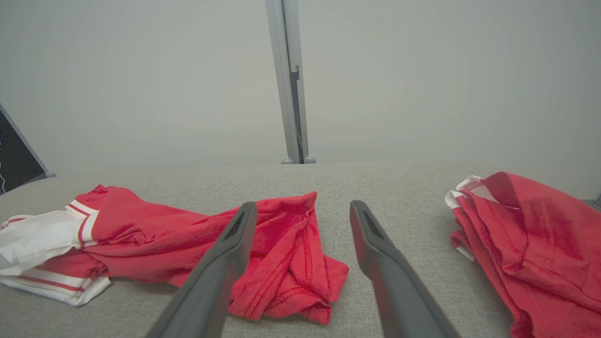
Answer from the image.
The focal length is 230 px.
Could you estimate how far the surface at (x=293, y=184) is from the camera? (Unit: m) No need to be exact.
0.37 m
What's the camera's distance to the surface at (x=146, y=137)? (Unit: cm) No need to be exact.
77 cm
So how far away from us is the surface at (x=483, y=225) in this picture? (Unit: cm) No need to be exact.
21 cm
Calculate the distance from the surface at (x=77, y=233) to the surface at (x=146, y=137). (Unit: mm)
645 mm
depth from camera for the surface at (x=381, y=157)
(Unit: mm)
719 mm
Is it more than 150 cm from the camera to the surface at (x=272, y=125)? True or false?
False
